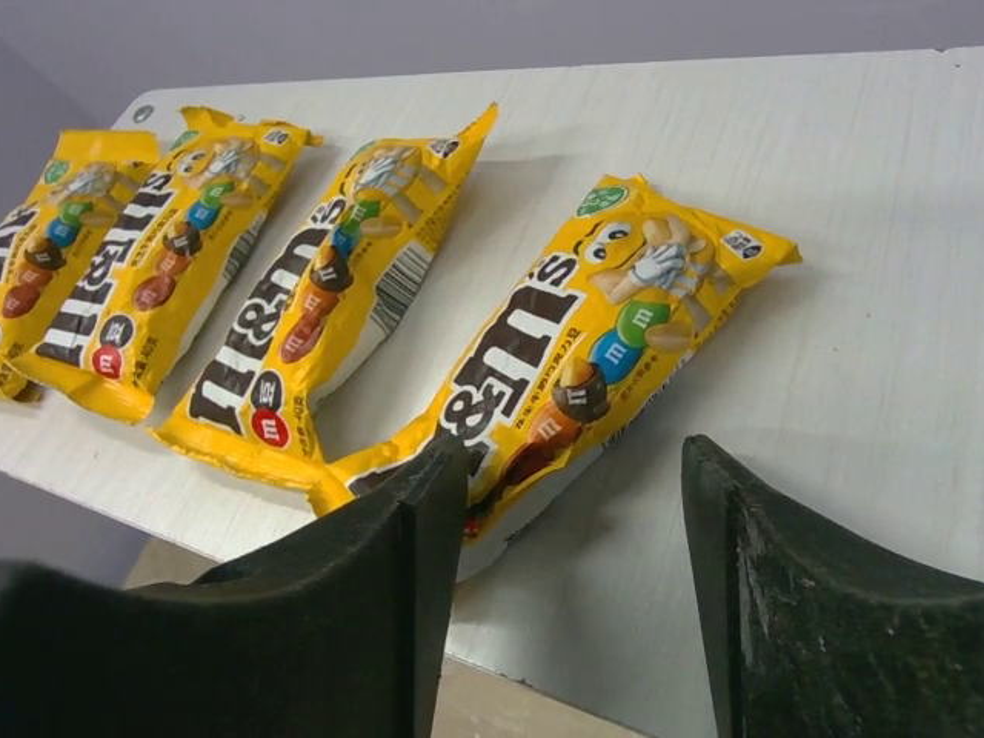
Q1. Which side of the fingers is the packet seen at (x=19, y=277) on, and how far over? Give it in centimeters. Tell me briefly.
A1. Around 21.2 centimetres left.

Q2. After a 7 centimetres push forward along its pointing axis, is the end effector still shy of the packet seen at (x=19, y=277)? True or false?
A2. True

